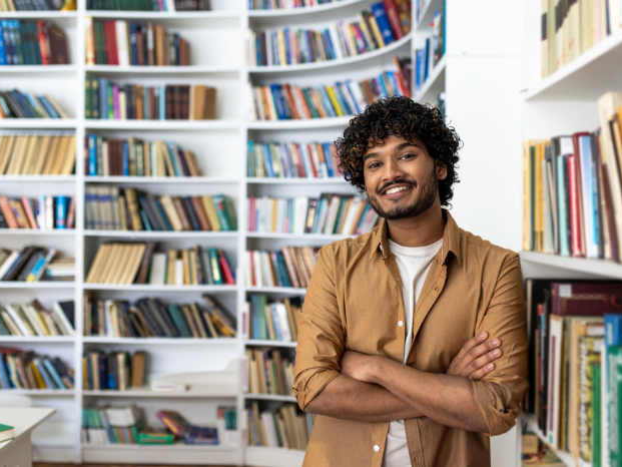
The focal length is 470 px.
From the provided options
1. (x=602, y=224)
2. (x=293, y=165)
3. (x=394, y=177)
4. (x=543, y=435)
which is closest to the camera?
(x=602, y=224)

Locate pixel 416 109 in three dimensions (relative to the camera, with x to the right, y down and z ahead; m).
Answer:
(0.32, -0.38, 1.43)

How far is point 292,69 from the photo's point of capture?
298 centimetres

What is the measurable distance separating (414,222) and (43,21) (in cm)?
314

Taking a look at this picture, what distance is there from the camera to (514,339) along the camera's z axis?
44.1 inches

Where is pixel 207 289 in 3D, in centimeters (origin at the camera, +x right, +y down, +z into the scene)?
(-65, 35, 294)

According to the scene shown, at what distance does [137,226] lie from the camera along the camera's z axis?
9.96 ft

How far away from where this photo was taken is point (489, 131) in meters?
1.69

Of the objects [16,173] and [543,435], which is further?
[16,173]

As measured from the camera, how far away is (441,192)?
1.58 metres

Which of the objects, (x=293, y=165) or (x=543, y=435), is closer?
(x=543, y=435)

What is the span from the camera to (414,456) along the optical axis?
117 centimetres

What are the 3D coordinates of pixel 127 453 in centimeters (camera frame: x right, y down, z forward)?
(-120, 144, 306)

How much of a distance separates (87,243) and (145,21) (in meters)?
1.53

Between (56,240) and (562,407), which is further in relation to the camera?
(56,240)

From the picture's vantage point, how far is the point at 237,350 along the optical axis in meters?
3.23

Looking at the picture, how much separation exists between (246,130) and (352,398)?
2194 mm

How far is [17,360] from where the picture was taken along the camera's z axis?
3041 millimetres

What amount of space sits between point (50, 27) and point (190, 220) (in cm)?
157

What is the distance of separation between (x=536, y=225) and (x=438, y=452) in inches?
24.6

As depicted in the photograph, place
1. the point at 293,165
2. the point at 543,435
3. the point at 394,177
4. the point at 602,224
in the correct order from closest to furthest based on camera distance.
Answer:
the point at 602,224, the point at 543,435, the point at 394,177, the point at 293,165

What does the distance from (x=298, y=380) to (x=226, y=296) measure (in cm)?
208

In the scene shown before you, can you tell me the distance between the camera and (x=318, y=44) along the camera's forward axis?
3.00 m
